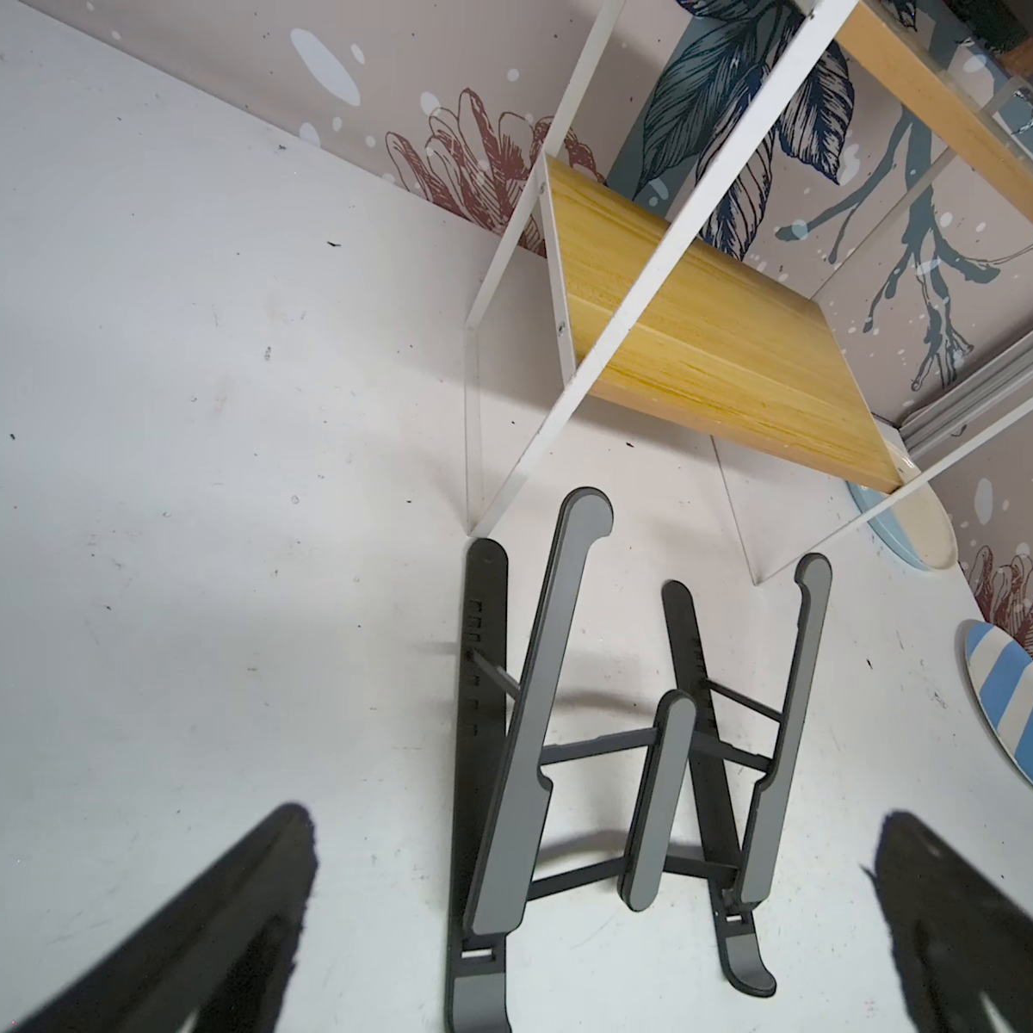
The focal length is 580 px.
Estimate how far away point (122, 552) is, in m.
0.29
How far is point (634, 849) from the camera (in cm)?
31.6
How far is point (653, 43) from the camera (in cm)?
54.4
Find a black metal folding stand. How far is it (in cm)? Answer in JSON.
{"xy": [499, 805], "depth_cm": 27.2}
